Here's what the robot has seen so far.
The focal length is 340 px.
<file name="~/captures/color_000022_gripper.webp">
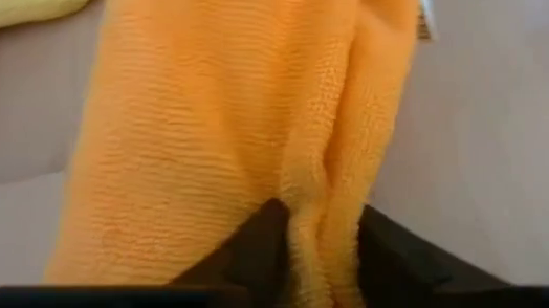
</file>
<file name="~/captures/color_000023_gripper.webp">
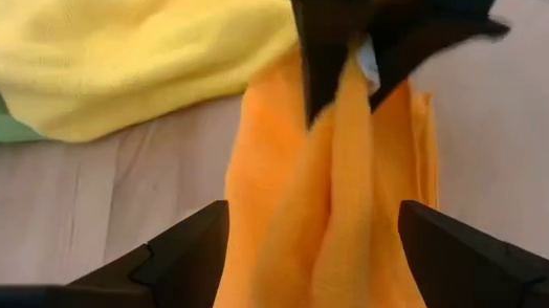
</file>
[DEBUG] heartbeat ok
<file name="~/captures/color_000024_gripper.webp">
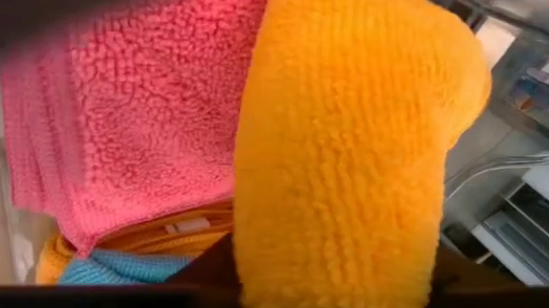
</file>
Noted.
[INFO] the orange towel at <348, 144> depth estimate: 6.3 centimeters
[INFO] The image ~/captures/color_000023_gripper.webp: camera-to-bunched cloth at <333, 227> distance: 11.0 centimeters
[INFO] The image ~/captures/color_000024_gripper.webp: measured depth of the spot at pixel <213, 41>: 10.3 centimeters
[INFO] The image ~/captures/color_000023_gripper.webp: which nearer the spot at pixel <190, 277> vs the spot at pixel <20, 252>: the spot at pixel <190, 277>
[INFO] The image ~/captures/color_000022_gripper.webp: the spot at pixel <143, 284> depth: 10.1 centimeters
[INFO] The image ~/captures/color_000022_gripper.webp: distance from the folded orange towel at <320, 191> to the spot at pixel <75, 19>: 12.6 centimeters
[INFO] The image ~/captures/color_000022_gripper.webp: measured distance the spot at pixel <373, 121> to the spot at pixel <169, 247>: 7.3 centimeters
